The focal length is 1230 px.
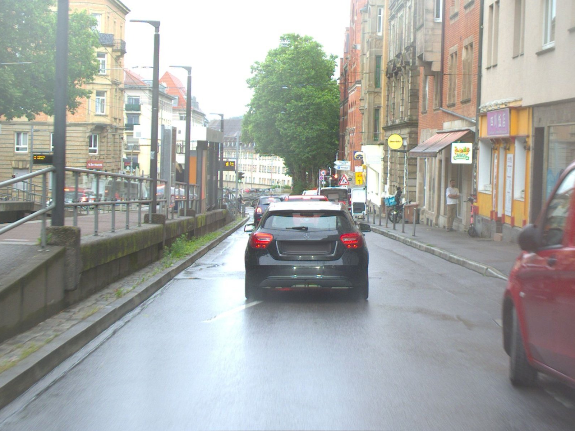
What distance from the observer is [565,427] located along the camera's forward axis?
305 inches

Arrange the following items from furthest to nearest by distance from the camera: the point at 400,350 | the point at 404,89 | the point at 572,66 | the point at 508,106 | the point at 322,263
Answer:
the point at 404,89, the point at 508,106, the point at 572,66, the point at 322,263, the point at 400,350

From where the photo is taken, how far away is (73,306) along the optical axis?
13.9m

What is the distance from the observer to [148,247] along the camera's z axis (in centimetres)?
2025

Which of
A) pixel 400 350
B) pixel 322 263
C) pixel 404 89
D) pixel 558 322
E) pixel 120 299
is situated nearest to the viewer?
pixel 558 322

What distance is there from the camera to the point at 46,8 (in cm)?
7019

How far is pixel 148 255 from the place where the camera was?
21.1m

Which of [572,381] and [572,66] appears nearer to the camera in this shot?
[572,381]

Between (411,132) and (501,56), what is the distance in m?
27.2

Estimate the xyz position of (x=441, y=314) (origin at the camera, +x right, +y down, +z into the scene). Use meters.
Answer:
(1.93, 1.23, 15.45)

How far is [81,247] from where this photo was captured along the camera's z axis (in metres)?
14.0

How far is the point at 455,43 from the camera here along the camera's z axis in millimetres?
49506

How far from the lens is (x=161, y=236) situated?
72.8 ft

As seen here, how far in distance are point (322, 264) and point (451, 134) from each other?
3142 centimetres

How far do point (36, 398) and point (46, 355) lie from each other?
132 cm

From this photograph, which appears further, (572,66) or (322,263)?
(572,66)

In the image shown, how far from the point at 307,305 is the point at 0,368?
7798 millimetres

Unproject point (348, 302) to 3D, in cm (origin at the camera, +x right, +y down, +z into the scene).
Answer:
(83, 118, 1689)

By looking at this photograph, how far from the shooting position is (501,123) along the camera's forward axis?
36.4m

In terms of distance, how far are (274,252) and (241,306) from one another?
87 cm

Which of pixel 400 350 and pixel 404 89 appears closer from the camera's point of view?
pixel 400 350

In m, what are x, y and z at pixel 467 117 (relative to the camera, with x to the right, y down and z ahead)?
(6.72, -3.62, 45.95)

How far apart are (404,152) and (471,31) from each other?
84.9 feet
